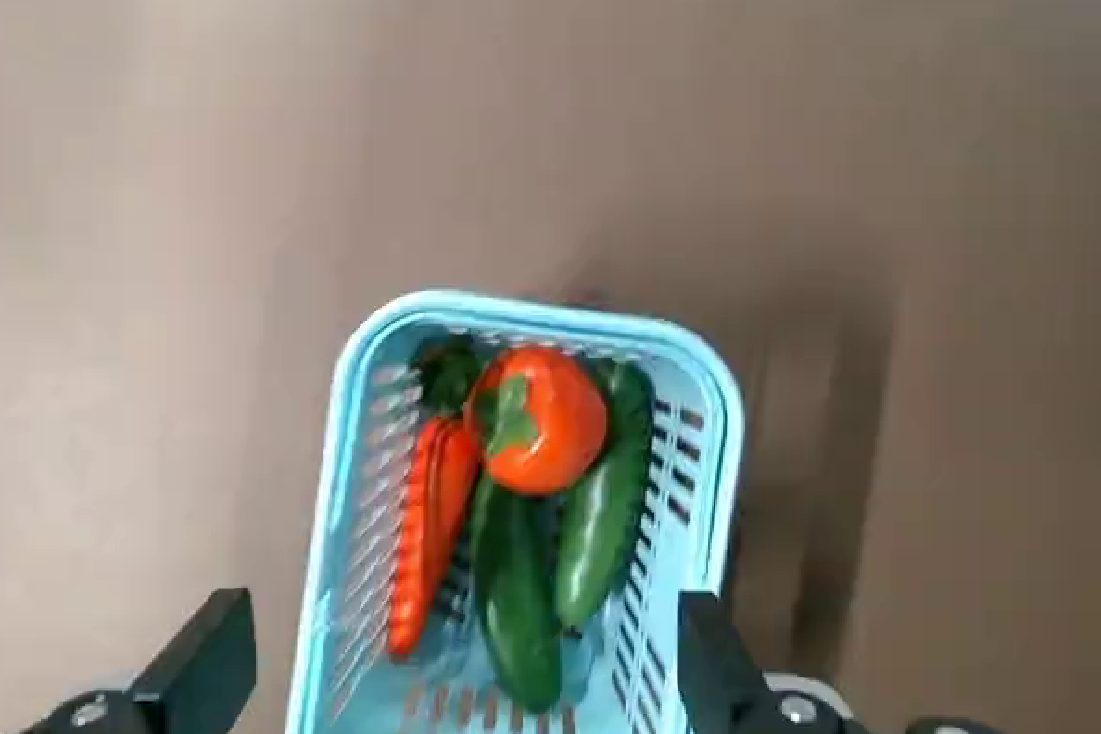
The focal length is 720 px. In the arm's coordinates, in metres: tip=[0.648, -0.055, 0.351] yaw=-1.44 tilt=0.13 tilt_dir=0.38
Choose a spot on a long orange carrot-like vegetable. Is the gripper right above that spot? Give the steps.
Long orange carrot-like vegetable: at (425, 529)
Spot straight below the gripper: (511, 444)
Gap right in the picture ≈ -0.058 m
Gap up in the picture ≈ -0.060 m
Picture right, in the arm's axes = (cos(yaw), sin(yaw)) = (cos(-1.44), sin(-1.44)) = (0.130, -0.991)
Picture up, in the arm's axes = (-sin(yaw), cos(yaw)) = (0.991, 0.130)
Move = gap right × picture right + gap up × picture up = -0.058 × (0.130, -0.991) + (-0.060) × (0.991, 0.130) = (-0.067, 0.050) m
Target = tip + move = (0.648, -0.055) + (-0.067, 0.050) = (0.581, -0.005) m
Distance to move = √((-0.067)² + 0.050²) = 0.084 m
Lined up (within 0.02 m)? 0.084 ≥ 0.02, so no
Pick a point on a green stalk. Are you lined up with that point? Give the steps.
Green stalk: at (508, 416)
Spot straight below the gripper: (511, 444)
Gap right in the picture ≈ -0.002 m
Gap up in the picture ≈ 0.016 m
Picture right, in the arm's axes = (cos(yaw), sin(yaw)) = (cos(-1.44), sin(-1.44)) = (0.130, -0.991)
Picture up, in the arm's axes = (-sin(yaw), cos(yaw)) = (0.991, 0.130)
Move = gap right × picture right + gap up × picture up = -0.002 × (0.130, -0.991) + 0.016 × (0.991, 0.130) = (0.016, 0.004) m
Target = tip + move = (0.648, -0.055) + (0.016, 0.004) = (0.664, -0.051) m
Distance to move = √(0.016² + 0.004²) = 0.016 m
Lined up (within 0.02 m)? 0.016 < 0.02, so yes
